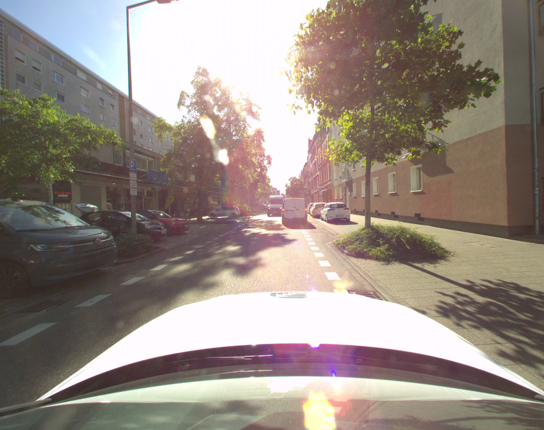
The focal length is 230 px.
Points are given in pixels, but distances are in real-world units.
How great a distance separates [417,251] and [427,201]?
690cm

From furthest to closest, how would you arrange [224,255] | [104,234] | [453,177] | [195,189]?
[195,189]
[453,177]
[224,255]
[104,234]

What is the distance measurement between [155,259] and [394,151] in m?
7.45

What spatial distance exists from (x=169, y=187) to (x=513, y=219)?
24.9 m

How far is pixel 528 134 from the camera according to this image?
268 inches

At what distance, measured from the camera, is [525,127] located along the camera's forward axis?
6829 millimetres

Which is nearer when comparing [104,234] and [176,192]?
[104,234]

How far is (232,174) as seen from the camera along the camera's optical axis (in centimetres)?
2639

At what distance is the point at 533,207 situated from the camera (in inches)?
272

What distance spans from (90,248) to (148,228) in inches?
201

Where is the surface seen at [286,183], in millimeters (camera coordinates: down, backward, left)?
(-7799, -55820, -3748)

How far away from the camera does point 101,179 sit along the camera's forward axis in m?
16.3

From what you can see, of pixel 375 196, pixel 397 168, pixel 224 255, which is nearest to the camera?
pixel 224 255

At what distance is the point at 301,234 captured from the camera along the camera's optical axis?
11.2 metres

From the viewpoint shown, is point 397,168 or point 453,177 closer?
point 453,177

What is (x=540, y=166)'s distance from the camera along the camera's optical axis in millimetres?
6849

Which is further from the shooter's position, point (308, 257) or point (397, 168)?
point (397, 168)

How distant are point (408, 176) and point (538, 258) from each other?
8.72 meters

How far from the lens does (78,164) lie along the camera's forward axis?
7.97 meters

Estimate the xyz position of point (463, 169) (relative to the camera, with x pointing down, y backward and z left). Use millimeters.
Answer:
(-1821, -8694, -7764)

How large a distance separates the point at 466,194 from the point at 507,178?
1.72m

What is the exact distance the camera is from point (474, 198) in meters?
8.22

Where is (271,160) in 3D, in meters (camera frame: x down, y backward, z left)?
(-13.80, -58.18, -0.08)
